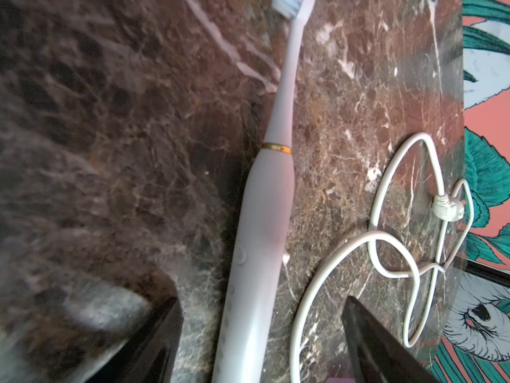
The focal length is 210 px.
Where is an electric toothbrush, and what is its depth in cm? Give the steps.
Location: (269, 188)
Edge pixels: (244, 188), (293, 196)
Size in the image = √((293 - 244)² + (196 - 188)²) = 50 px
Actual size ≈ 2.2 cm
Depth = focal length · actual size / size in the image = 210 · 2.2 / 50 = 9.2 cm
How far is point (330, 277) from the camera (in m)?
0.175
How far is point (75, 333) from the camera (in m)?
0.076
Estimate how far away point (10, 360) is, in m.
0.066
